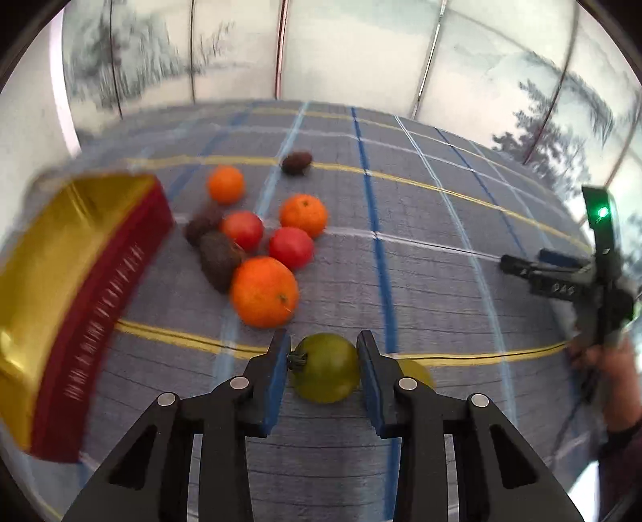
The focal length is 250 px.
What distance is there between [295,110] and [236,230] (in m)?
0.382

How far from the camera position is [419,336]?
159 mm

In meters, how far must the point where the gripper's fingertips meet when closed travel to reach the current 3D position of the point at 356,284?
0.060

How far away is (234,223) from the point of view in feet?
0.531

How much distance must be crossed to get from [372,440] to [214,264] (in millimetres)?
139

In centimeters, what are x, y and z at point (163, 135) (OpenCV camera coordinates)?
(-27.3, -23.5, 31.4)

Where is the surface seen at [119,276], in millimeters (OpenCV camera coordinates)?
(-138, 3, 127)

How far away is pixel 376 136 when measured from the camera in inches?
14.31

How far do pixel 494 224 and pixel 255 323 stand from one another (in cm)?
30.9

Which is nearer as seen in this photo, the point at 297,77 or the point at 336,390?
the point at 336,390

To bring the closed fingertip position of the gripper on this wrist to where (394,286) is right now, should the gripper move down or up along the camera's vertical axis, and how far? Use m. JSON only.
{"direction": "up", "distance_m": 0.024}

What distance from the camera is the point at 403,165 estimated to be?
1.013 ft

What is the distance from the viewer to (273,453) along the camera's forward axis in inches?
4.12

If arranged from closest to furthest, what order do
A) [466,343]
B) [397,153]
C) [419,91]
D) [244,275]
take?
1. [244,275]
2. [466,343]
3. [397,153]
4. [419,91]

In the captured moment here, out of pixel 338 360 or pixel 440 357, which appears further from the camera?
pixel 440 357

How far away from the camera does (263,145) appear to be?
29.7cm

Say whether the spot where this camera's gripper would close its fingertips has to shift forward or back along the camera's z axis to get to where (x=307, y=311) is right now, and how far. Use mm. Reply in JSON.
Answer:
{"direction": "forward", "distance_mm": 31}

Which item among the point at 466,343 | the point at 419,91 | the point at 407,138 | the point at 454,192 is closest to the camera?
the point at 466,343

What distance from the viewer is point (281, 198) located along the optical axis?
22.9 cm

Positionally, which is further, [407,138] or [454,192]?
[407,138]

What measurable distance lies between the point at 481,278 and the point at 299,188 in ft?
0.664

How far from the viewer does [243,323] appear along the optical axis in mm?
151

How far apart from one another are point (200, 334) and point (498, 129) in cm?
104.6

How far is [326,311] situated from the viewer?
163 millimetres

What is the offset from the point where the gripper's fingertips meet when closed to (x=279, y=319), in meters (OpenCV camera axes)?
(-0.024, -0.008, 0.005)

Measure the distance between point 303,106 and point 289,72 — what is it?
391mm

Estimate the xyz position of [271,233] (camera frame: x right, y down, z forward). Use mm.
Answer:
(-42, -31, 199)
